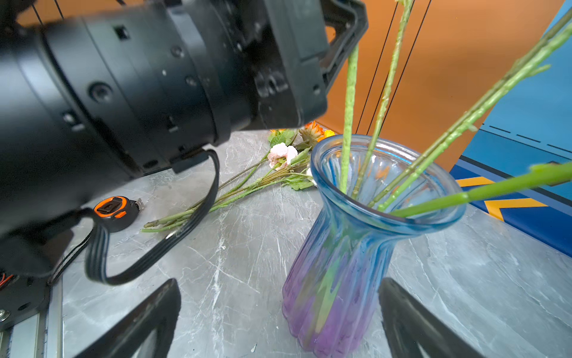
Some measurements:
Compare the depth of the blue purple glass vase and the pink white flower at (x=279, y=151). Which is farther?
the pink white flower
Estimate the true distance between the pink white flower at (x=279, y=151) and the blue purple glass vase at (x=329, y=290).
34.2 centimetres
